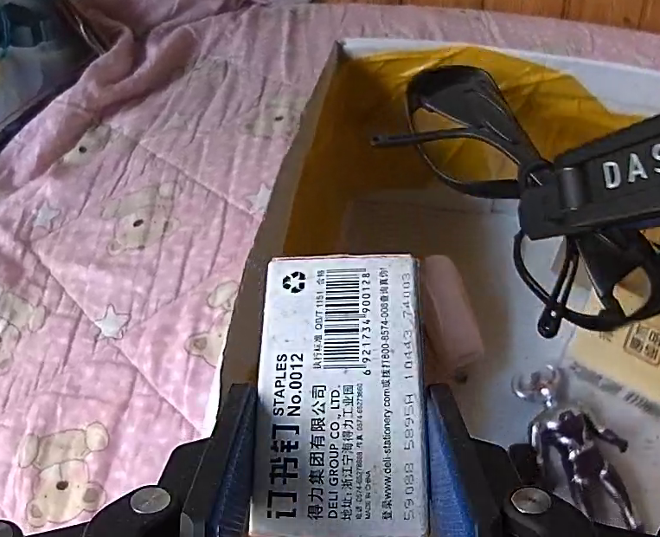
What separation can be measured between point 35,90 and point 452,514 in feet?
1.573

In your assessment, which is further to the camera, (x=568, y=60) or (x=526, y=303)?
(x=526, y=303)

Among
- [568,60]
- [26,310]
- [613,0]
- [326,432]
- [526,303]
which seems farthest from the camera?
[613,0]

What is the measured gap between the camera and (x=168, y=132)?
1.344 feet

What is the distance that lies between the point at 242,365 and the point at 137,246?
0.687 ft

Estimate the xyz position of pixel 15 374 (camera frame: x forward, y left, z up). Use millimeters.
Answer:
(289, 197, -67)

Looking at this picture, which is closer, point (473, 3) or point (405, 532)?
point (405, 532)

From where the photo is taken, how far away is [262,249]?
0.185m

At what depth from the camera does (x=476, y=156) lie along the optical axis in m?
0.299

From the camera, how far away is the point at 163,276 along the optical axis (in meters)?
0.325

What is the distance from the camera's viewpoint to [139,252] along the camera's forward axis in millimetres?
338

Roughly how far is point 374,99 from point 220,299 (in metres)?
0.145

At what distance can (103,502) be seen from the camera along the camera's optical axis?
0.783 feet

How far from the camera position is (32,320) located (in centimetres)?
31.2

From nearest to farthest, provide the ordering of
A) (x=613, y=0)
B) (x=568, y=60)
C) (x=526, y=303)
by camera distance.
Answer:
1. (x=568, y=60)
2. (x=526, y=303)
3. (x=613, y=0)

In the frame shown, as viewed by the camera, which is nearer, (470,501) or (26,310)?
(470,501)

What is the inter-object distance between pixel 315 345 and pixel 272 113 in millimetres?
326

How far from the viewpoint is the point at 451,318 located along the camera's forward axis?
253 millimetres

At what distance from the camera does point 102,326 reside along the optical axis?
1.004ft

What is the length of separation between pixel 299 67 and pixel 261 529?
41.7cm

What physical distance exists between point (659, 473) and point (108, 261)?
354mm

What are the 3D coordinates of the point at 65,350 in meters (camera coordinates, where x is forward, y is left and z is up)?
(0.297, 0.162, -0.051)

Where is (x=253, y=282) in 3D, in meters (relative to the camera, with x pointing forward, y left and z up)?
(0.177, 0.025, -0.005)
